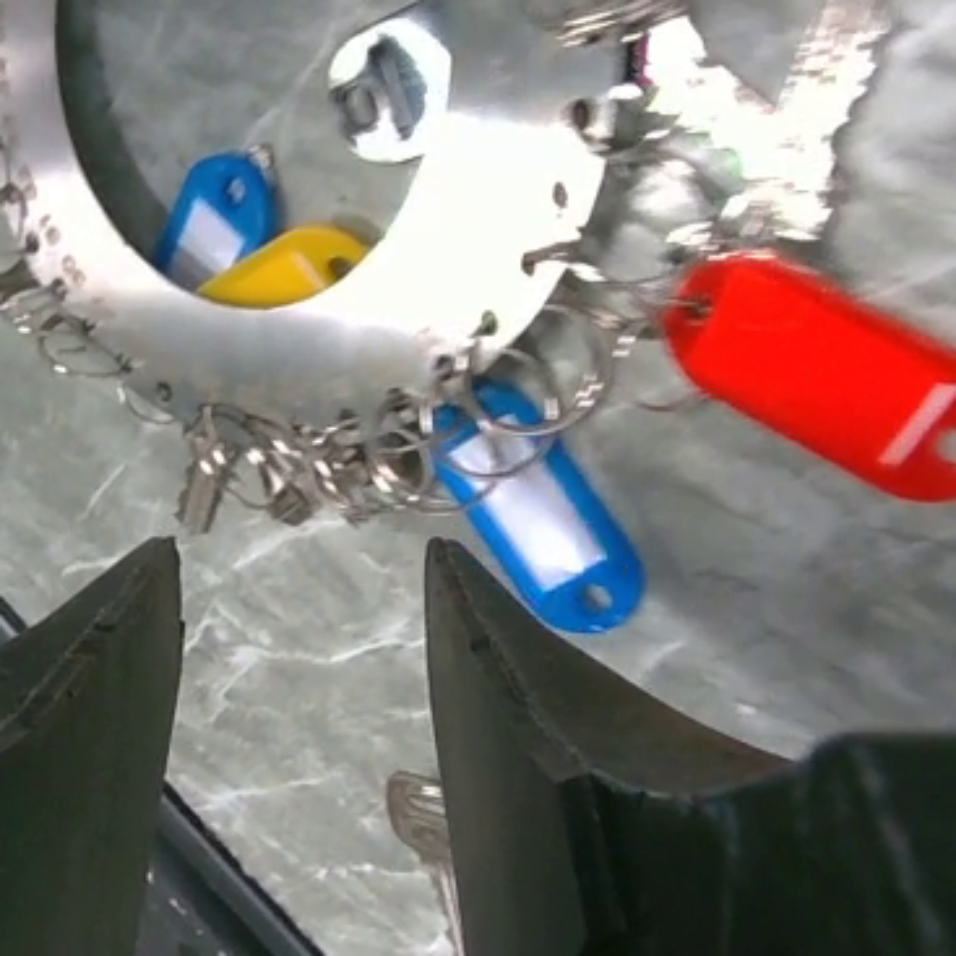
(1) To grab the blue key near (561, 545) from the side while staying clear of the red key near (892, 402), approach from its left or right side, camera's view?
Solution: Left.
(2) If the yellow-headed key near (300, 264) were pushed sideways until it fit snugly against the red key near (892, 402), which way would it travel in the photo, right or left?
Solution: Right.
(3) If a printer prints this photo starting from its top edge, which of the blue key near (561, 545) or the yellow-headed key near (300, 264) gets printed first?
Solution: The yellow-headed key.
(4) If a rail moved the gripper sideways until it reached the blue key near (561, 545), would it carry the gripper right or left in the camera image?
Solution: Right.
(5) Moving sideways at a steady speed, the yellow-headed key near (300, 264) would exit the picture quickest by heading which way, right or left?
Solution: Left.
